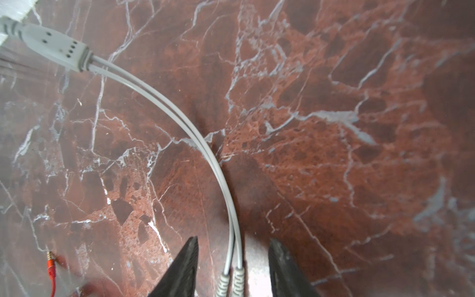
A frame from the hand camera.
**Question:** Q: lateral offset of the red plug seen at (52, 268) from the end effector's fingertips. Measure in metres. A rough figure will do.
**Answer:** left by 0.22 m

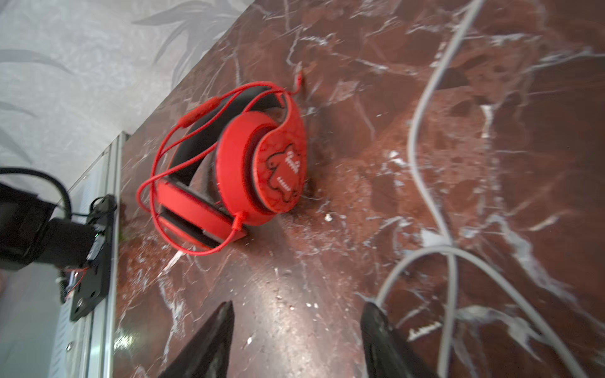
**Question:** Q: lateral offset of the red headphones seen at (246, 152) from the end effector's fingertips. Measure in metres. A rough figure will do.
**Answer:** left by 0.03 m

